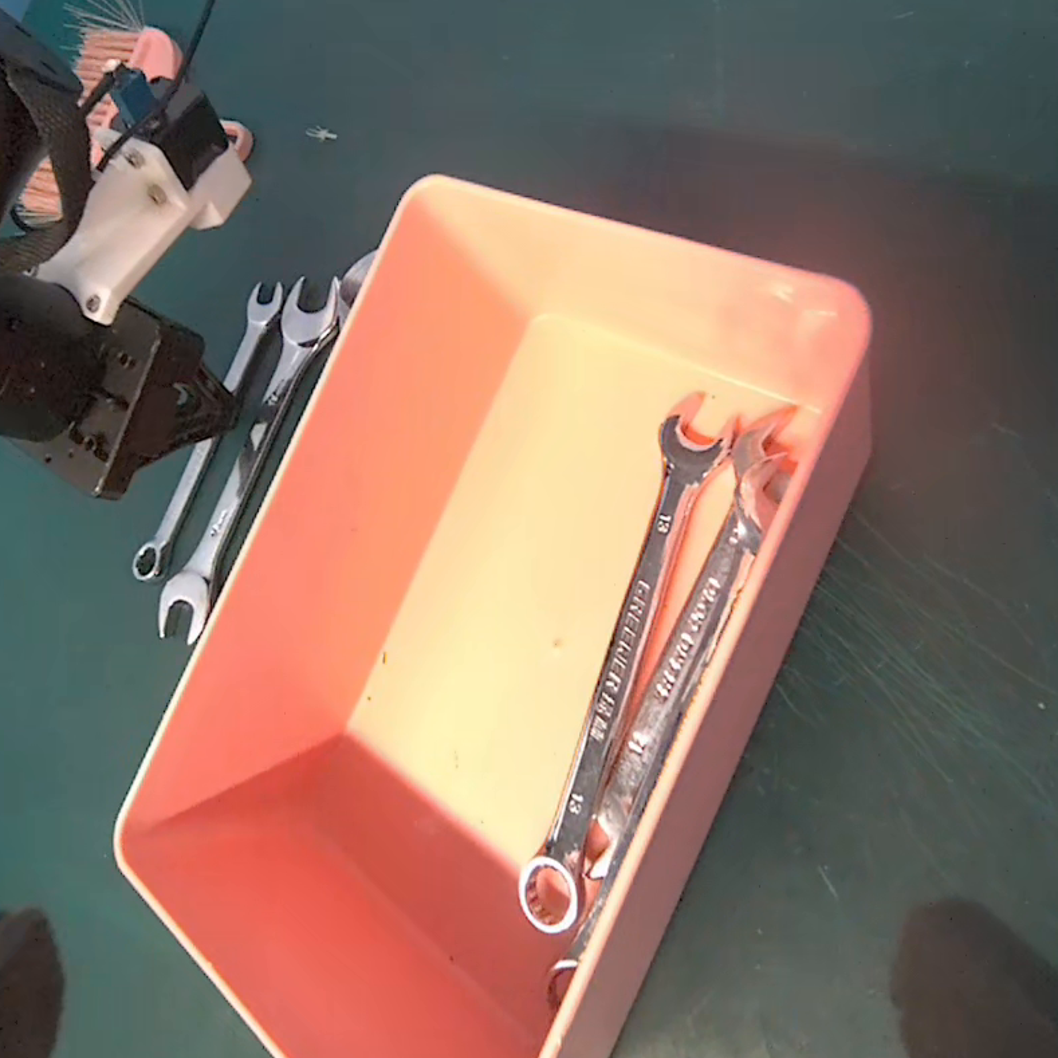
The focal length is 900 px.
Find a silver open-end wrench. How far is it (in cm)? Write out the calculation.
Pixel: (307, 322)
Endpoints: (184, 611), (315, 307)
Size in pixels = sqrt((315 - 184)^2 + (611 - 307)^2) = 331 px
Physical size: about 14.5 cm
Depth = focal length * physical size / size in pixels = 900 * 14.5 / 331 = 39.4 cm
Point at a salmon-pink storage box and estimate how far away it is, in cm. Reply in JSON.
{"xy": [334, 819], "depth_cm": 34.5}
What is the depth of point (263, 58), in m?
0.51
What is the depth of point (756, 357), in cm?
29.1
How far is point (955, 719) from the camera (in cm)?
25.4
